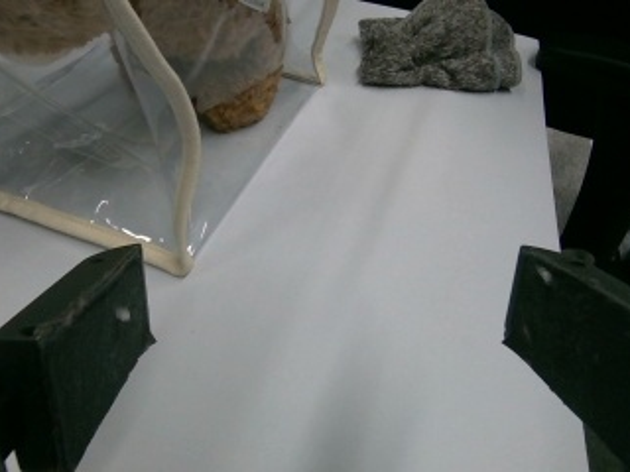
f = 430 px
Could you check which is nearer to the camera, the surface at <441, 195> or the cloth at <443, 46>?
Looks like the surface at <441, 195>.
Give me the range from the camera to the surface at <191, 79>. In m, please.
Approximately 0.271 m.
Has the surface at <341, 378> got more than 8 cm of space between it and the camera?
yes
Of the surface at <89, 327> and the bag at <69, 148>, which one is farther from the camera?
It would be the bag at <69, 148>.
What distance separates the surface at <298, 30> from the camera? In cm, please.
Looks like 46.2 cm.
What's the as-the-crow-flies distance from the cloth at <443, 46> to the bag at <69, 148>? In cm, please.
roughly 33.9 cm
